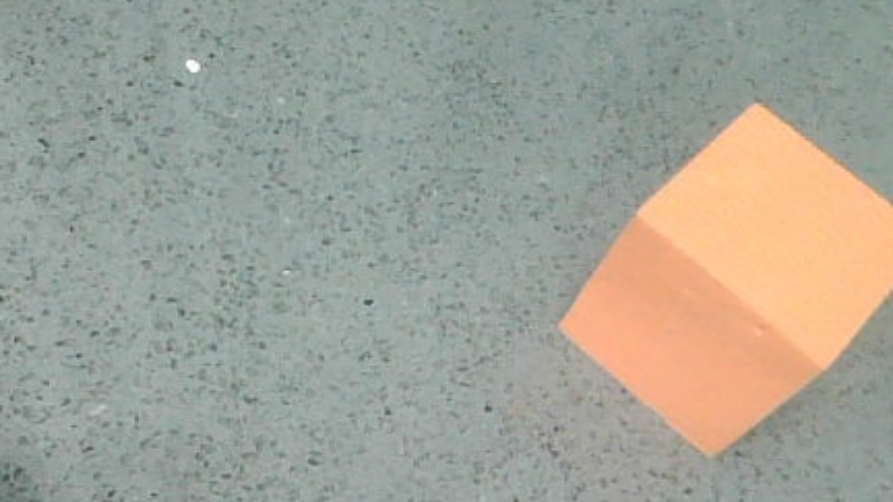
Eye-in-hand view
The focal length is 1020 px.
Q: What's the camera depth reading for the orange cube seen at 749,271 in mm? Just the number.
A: 261
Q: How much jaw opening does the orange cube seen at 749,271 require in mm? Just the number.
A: 59
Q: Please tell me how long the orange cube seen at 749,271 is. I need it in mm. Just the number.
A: 84
